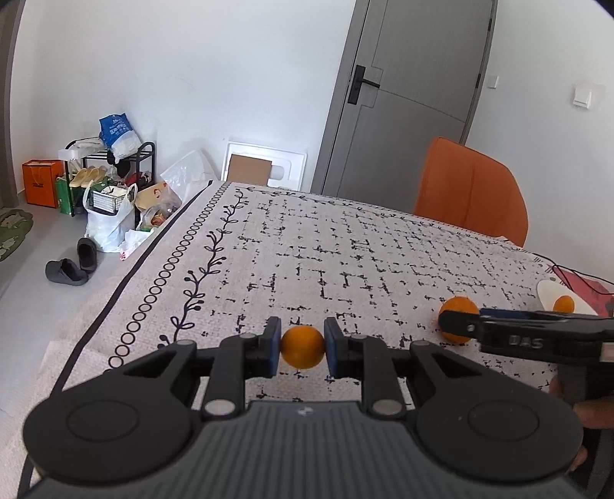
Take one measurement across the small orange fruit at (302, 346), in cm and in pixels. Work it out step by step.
Real size ≈ 2.1 cm
Endpoints: (302, 325), (302, 369)
Size in pixels = 369 - 325 = 44 px
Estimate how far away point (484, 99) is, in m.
1.292
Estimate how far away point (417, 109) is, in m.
1.427
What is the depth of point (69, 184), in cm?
132.7
